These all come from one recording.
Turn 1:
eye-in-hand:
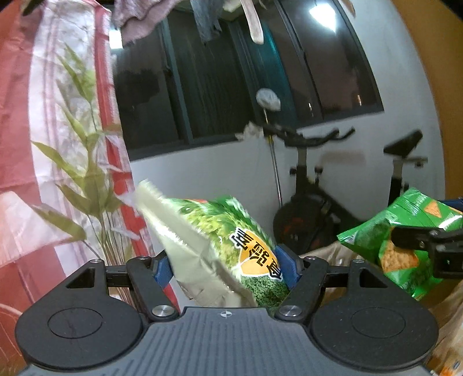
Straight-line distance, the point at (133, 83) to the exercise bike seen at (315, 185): 125 cm.
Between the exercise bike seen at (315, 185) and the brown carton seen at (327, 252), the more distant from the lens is the exercise bike.
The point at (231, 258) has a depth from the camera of 11 cm.
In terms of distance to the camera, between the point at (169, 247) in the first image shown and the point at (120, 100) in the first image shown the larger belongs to the point at (120, 100) in the first image shown.
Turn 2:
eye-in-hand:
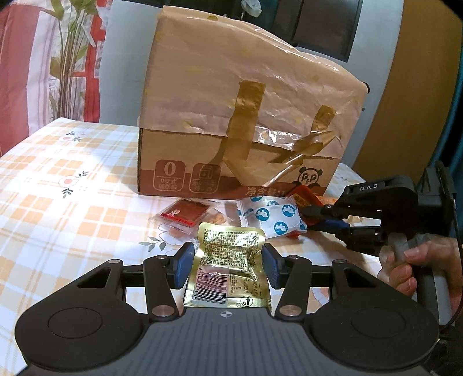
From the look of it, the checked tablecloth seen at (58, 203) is 20 cm from the camera.
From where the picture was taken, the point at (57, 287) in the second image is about 13 cm away.
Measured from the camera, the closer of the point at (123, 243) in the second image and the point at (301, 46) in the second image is the point at (123, 243) in the second image.
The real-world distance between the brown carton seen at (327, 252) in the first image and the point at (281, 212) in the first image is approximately 113 cm.
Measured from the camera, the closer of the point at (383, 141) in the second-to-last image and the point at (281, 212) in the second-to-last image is the point at (383, 141) in the second-to-last image.
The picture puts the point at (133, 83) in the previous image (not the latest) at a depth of 111 cm.
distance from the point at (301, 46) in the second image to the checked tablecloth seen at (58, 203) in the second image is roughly 167 cm
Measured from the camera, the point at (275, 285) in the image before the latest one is 11 cm away.
